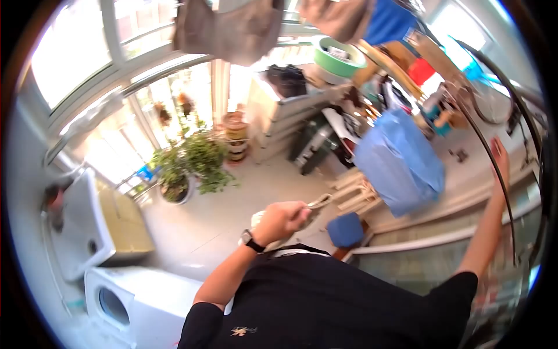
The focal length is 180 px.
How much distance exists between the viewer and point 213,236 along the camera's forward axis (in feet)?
4.781

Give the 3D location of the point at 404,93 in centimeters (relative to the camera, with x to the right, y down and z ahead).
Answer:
(126.8, -84.5, 135.8)

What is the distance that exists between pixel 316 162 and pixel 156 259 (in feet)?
5.308

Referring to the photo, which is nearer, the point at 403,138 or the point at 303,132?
the point at 403,138

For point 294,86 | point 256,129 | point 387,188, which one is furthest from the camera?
point 256,129

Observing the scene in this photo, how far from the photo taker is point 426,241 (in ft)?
3.287

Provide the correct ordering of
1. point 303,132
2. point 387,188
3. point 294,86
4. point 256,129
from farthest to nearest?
1. point 303,132
2. point 256,129
3. point 387,188
4. point 294,86

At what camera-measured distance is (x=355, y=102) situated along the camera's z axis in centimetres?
156.7

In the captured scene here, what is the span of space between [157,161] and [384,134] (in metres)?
1.615

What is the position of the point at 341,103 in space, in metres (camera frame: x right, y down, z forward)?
(0.612, -0.721, 1.602)

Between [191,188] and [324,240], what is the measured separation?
1.275m

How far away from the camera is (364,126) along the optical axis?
5.128 ft

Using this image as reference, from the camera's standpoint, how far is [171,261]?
1.146 m

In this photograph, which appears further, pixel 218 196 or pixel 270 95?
pixel 218 196

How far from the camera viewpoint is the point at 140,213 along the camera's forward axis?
44.17 inches

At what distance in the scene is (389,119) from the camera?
42.11 inches

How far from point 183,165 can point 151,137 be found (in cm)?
31.7

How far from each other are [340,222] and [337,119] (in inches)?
32.67

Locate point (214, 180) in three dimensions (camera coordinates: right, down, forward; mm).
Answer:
(-458, 33, 1203)

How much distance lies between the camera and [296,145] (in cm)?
163.8

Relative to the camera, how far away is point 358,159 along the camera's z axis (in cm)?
126.4

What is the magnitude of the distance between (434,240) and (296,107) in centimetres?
150.4
